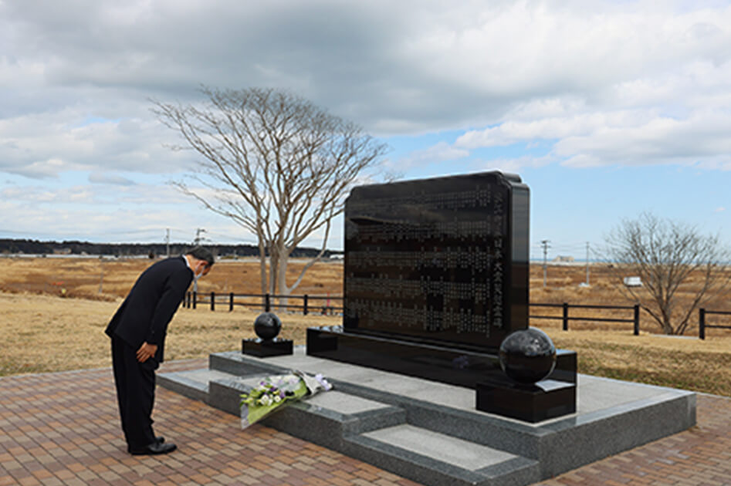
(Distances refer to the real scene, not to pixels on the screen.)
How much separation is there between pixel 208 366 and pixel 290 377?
4.66 m

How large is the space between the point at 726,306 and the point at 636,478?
49276 millimetres

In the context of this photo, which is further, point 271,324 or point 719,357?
point 719,357

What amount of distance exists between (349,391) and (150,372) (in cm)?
268

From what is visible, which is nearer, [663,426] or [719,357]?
[663,426]

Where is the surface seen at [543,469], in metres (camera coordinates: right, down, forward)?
(1.65, 2.11, 5.84)

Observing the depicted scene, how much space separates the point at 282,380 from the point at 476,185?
349 cm

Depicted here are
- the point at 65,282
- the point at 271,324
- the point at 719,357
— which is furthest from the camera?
the point at 65,282

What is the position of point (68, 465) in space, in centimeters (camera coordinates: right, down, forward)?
(-279, 209, 582)

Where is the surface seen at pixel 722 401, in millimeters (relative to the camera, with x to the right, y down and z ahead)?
(5322, 2370, 9396)

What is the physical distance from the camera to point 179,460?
19.8ft

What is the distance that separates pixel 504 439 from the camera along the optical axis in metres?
6.17

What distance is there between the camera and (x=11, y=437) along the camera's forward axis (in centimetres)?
671

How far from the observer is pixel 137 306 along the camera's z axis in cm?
610

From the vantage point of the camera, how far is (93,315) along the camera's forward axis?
71.9ft

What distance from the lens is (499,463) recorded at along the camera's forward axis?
568 centimetres

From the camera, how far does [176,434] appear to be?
696 cm

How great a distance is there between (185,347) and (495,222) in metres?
8.94

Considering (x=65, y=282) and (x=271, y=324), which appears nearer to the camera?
(x=271, y=324)

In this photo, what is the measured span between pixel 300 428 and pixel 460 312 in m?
2.59

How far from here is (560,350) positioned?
294 inches

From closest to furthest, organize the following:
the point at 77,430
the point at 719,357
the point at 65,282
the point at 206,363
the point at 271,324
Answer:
1. the point at 77,430
2. the point at 271,324
3. the point at 206,363
4. the point at 719,357
5. the point at 65,282

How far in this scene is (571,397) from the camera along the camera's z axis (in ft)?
21.9
